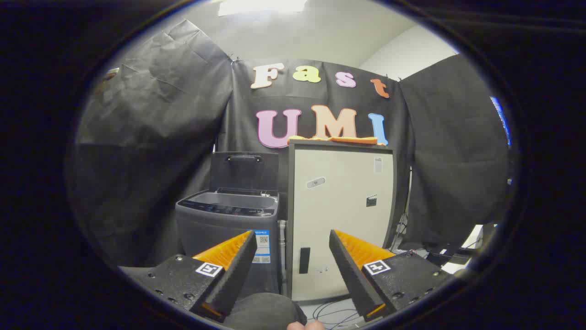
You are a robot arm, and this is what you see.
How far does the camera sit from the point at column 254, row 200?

24.5 in.

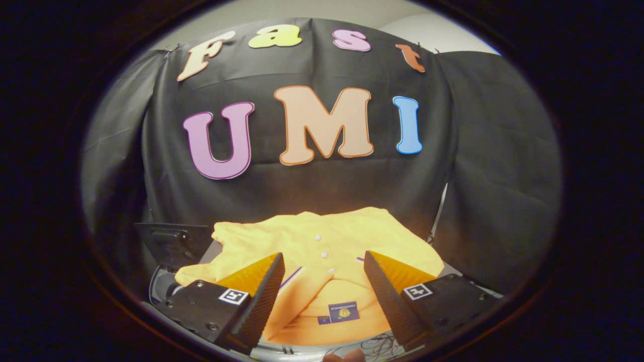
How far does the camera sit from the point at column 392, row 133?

23.2 in.

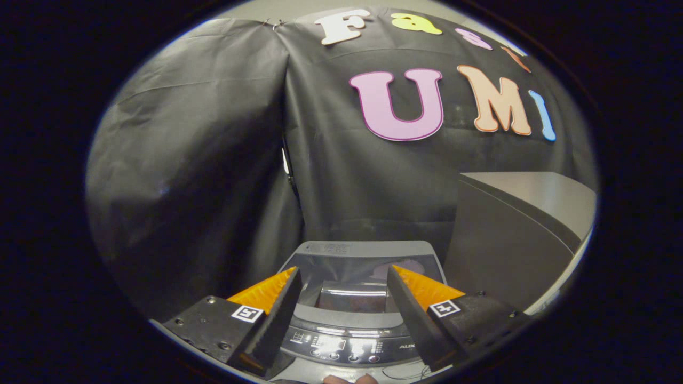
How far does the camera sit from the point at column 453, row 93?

14.2 in.

